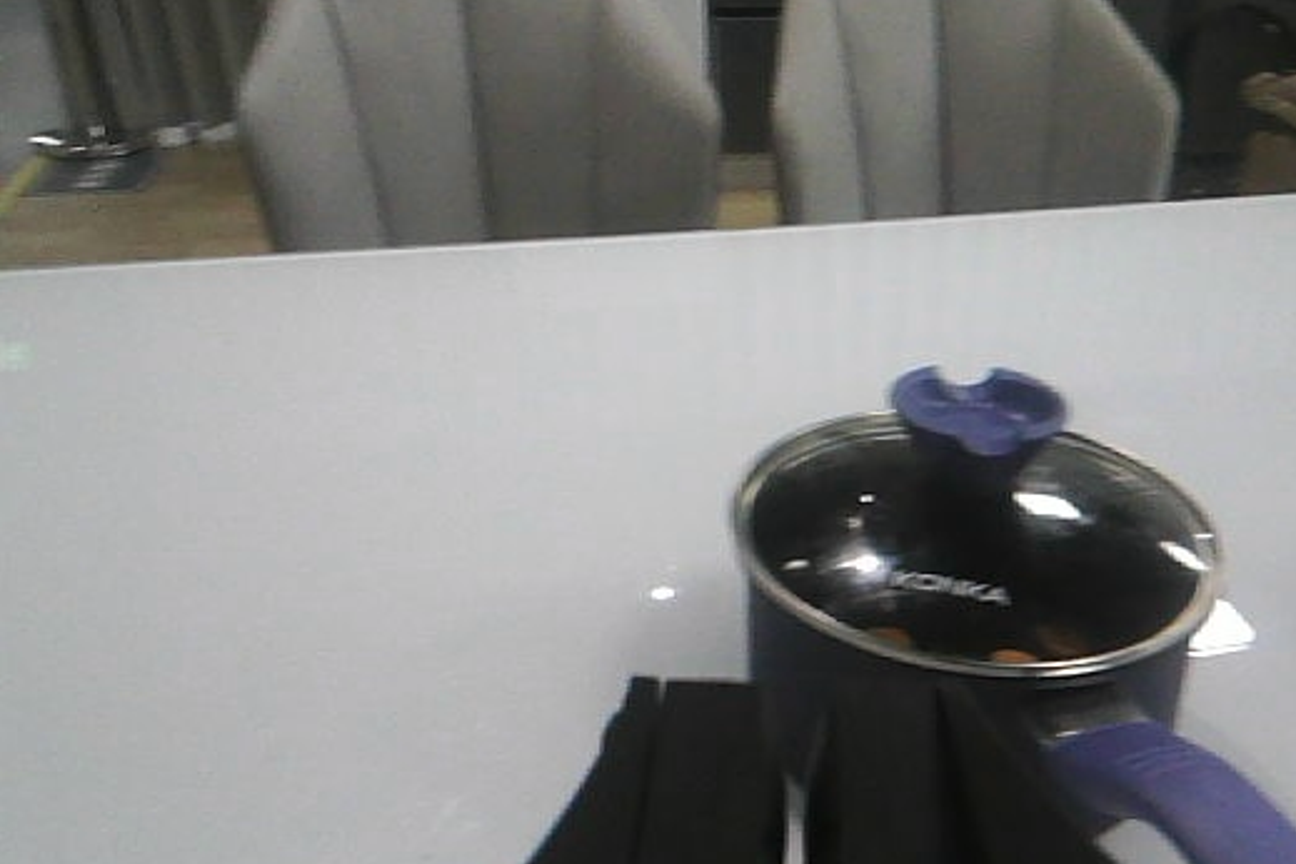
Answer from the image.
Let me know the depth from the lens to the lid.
Depth: 15.5 inches.

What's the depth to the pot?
The depth is 15.7 inches.

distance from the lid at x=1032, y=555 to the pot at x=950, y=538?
Looks like 1.1 inches.

